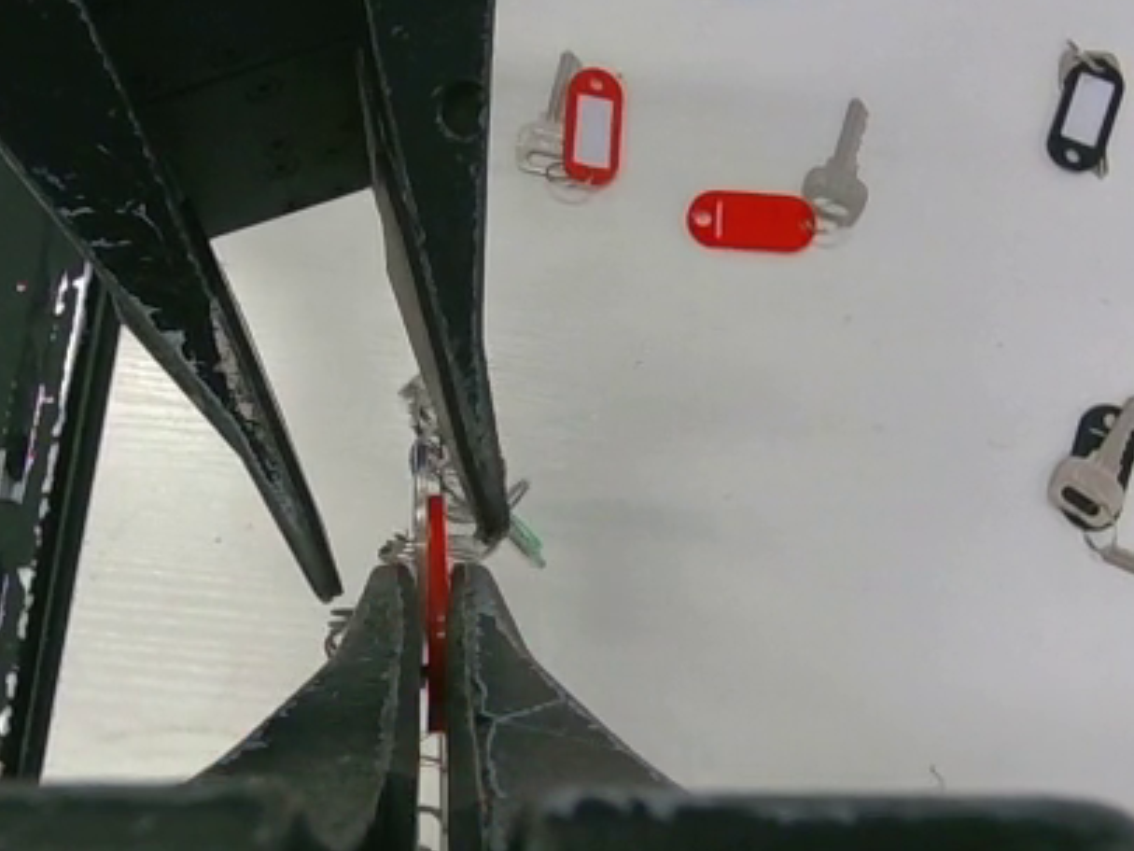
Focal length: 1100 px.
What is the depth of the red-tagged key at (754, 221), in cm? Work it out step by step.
True size ≈ 4.7 cm
Edge pixels: (690, 217), (816, 226)
Apparent size = √((816 − 690)² + (226 − 217)²) = 126 px
Distance = focal length × true size ÷ apparent size = 1100 × 4.7 ÷ 126 = 41.0 cm
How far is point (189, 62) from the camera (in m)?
0.17
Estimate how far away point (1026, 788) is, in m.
0.38
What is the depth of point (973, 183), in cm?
42.0
